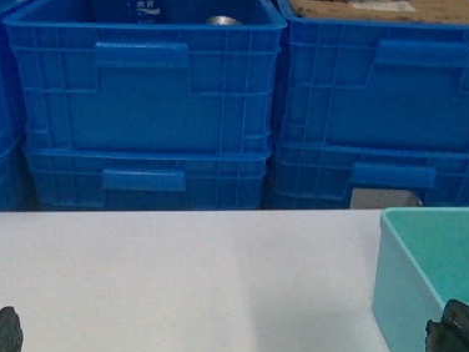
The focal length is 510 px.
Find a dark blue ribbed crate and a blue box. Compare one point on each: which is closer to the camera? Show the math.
Dark blue ribbed crate: pixel (71, 180), depth ~ 65.3 cm
Blue box: pixel (177, 86), depth ~ 58.3 cm
Comparison: 58.3 < 65.3
Closer: blue box
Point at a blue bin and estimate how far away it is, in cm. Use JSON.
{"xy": [363, 84], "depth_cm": 61.3}
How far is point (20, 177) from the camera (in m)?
0.655
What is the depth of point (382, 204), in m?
0.690
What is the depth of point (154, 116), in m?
0.605
